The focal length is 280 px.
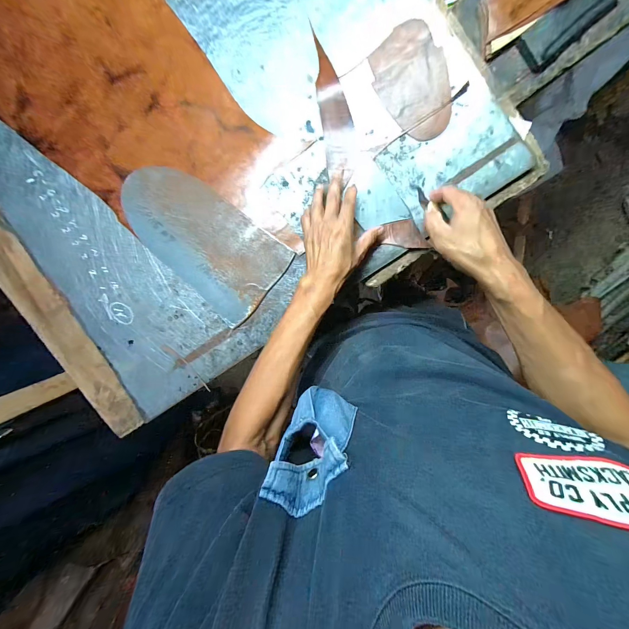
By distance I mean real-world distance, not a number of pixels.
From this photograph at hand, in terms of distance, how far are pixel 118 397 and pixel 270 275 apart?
1.192 ft

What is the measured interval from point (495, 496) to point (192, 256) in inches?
19.32

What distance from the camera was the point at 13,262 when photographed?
19.96 inches

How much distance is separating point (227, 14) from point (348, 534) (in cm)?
66.4

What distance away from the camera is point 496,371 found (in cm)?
30.1

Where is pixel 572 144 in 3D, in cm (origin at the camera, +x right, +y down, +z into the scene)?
(107.0, -70.3, 116.4)

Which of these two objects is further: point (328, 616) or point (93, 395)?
point (93, 395)

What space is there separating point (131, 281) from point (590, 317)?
1551 millimetres

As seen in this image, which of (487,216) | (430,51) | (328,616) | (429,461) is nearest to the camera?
(328,616)

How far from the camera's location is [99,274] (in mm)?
496

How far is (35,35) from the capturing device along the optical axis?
447 mm

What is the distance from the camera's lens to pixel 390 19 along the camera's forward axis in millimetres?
417

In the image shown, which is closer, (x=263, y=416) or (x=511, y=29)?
(x=263, y=416)

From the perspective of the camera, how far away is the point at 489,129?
412 mm

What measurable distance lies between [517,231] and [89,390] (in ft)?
5.116

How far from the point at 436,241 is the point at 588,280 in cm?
147.5

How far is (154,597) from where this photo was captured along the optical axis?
0.631ft

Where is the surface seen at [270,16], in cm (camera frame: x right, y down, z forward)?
(-6.7, -45.1, 43.1)

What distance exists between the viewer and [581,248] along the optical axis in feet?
4.241

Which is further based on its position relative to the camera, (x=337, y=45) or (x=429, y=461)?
(x=337, y=45)

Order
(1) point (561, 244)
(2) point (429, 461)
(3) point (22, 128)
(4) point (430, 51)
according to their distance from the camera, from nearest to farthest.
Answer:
(2) point (429, 461) < (4) point (430, 51) < (3) point (22, 128) < (1) point (561, 244)

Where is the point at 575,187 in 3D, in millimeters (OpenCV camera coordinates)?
(1145, -554, 1228)

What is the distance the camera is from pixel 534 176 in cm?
42.1
